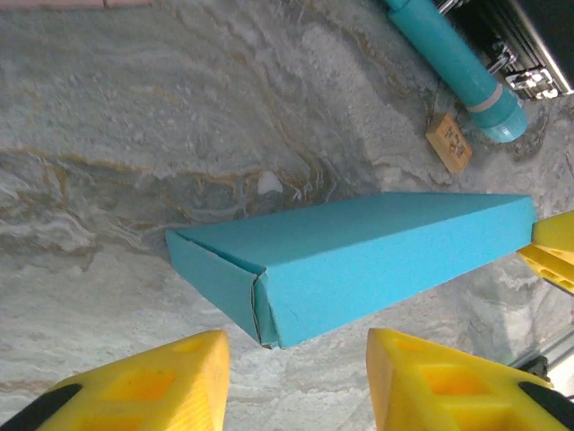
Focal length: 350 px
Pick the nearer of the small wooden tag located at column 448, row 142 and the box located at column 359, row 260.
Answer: the box
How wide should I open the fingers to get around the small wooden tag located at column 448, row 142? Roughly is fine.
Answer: 3 cm
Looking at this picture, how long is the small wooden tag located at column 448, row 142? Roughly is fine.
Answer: 6 cm
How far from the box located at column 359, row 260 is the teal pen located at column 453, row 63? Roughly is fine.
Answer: 28 cm
